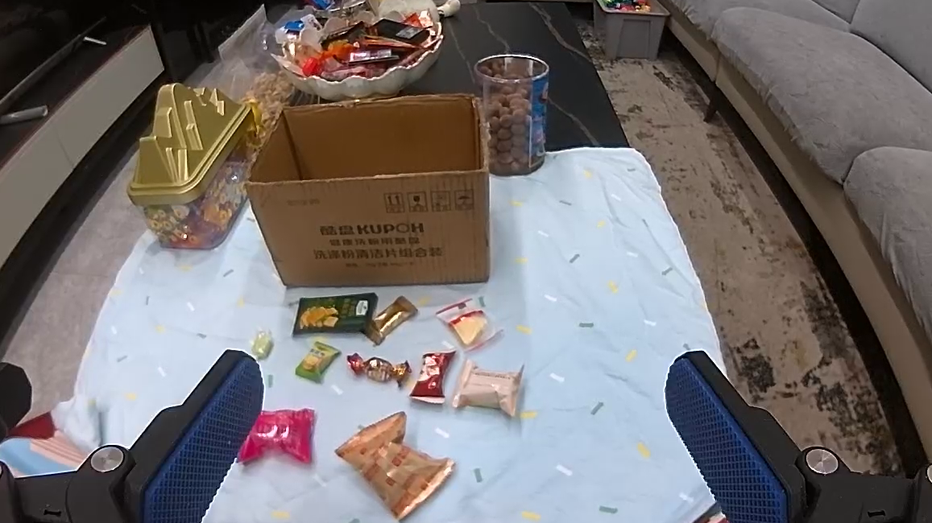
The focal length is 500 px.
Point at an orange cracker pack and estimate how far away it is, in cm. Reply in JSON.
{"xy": [394, 463], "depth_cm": 35.0}
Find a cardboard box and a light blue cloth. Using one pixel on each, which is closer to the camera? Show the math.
Cardboard box: pixel (378, 199), depth ≈ 44.8 cm
Light blue cloth: pixel (586, 232), depth ≈ 58.2 cm
Compare the depths: 44.8 < 58.2
Closer: cardboard box
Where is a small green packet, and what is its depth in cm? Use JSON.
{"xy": [316, 360], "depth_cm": 44.8}
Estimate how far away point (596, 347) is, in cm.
45.9
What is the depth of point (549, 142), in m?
0.737
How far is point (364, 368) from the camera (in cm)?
44.7
